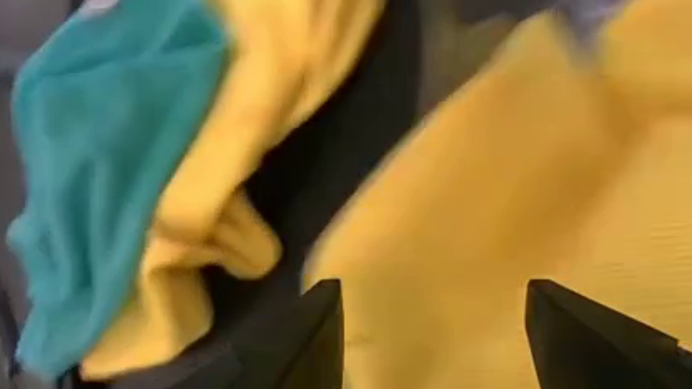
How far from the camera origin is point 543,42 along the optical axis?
17.4 centimetres

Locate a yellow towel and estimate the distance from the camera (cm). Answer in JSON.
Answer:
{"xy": [686, 215], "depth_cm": 16.0}

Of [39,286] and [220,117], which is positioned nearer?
[220,117]

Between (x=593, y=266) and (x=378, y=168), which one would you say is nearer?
(x=593, y=266)

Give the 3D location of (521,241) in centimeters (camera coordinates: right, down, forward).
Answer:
(5.9, 1.6, 17.6)

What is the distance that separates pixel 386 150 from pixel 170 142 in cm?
11.2

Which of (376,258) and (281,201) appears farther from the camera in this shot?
(281,201)

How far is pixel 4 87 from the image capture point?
6.405ft

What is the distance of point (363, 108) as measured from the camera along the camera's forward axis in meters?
0.281

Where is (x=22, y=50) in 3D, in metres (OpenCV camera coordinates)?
(-1.069, -0.476, 1.890)

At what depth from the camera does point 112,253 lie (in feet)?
0.981

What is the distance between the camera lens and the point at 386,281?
167 millimetres

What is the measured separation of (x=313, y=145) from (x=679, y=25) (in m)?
0.180

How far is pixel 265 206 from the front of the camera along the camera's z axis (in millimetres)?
312

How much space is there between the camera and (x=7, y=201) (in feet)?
6.378

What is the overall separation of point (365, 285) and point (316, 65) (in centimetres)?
13.9

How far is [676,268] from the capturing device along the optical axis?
0.157m

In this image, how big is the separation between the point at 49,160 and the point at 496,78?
0.767 feet
